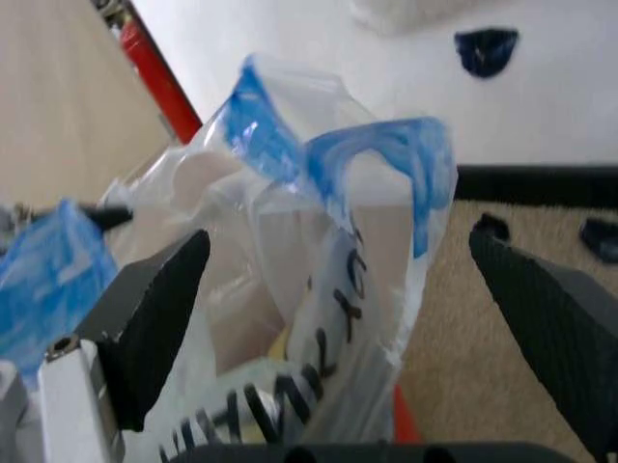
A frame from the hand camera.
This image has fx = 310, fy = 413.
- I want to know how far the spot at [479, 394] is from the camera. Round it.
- Depth: 0.4 meters.
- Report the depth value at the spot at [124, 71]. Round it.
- That's 1.8 meters.
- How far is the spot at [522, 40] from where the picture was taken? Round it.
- I'd estimate 0.3 meters.
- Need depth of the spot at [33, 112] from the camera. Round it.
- It's about 1.6 meters away.
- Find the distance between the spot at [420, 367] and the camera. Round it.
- 0.4 meters, roughly.
